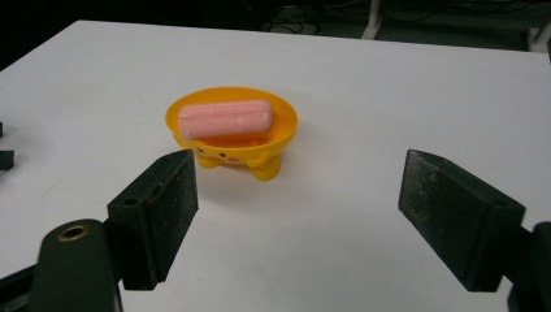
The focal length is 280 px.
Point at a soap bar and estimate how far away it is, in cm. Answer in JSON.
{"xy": [235, 117], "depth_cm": 22.3}
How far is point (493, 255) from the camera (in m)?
0.07
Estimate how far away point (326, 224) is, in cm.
23.3
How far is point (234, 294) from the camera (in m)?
0.21
